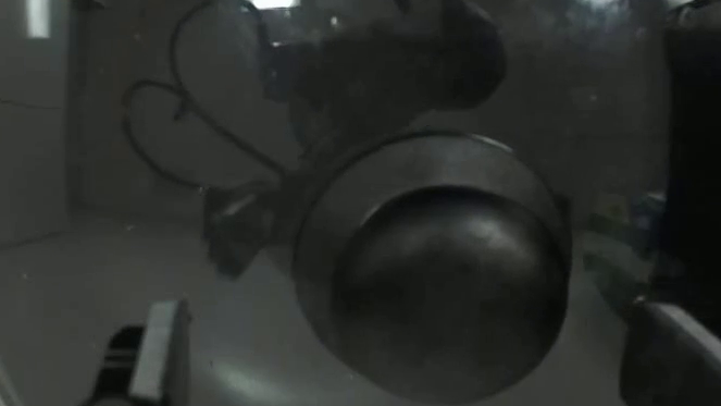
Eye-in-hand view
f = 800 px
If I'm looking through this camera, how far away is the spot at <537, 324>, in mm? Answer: 153
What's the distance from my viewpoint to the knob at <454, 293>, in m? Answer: 0.152
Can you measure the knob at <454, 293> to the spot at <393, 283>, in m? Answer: 0.011
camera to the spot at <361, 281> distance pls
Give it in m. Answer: 0.153
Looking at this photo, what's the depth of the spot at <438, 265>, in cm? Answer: 15.2
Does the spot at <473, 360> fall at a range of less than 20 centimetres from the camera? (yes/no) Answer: Yes
